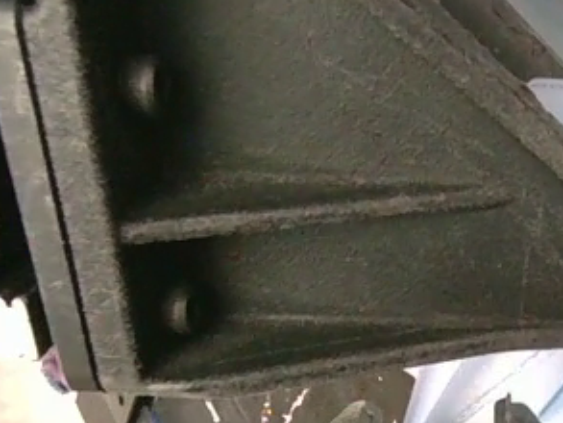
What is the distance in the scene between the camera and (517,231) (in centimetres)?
10.9

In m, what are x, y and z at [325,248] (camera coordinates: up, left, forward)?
(-0.005, -0.006, 0.116)

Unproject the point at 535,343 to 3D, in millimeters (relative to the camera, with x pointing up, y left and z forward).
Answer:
(-18, -36, 114)

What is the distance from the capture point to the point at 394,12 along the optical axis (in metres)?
0.098

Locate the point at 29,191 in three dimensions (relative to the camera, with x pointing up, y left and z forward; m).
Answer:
(0.002, 0.027, 0.104)

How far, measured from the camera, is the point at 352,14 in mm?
102

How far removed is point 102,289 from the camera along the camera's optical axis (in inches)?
4.18

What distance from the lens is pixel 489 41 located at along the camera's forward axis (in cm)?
13.6

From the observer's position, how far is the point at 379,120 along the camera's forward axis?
0.107 metres

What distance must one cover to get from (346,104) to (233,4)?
0.017 m

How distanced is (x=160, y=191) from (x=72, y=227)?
0.48 inches

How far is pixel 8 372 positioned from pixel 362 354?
1.562 ft

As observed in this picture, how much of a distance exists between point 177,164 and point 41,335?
2.8 centimetres

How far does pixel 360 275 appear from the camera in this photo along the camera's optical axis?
11.7 cm

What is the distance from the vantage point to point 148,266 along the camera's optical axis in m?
0.111

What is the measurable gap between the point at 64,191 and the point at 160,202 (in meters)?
0.012

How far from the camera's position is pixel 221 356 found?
117mm
